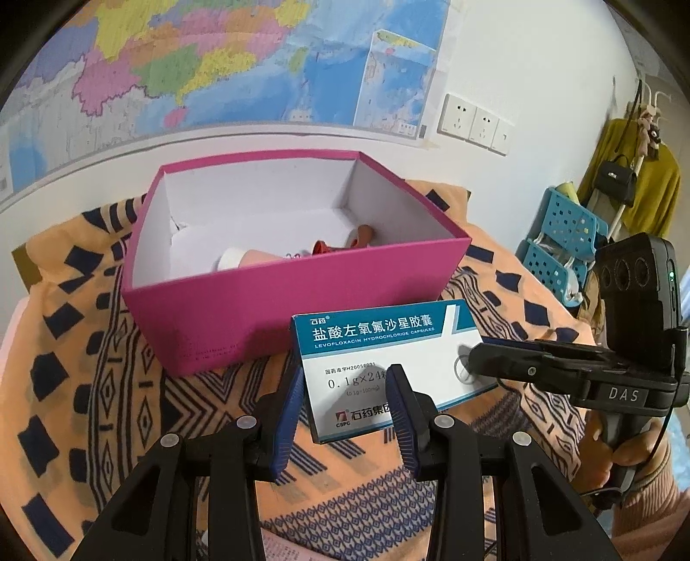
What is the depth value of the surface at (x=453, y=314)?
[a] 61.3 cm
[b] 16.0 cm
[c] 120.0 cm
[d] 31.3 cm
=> [b] 16.0 cm
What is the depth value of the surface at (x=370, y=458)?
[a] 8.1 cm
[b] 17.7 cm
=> [b] 17.7 cm
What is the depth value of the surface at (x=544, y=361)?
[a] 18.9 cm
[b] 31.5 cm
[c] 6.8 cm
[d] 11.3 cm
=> [d] 11.3 cm
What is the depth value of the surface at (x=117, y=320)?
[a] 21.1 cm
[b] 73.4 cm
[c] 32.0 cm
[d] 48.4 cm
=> [a] 21.1 cm
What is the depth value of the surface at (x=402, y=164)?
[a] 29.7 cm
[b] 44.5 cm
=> [b] 44.5 cm
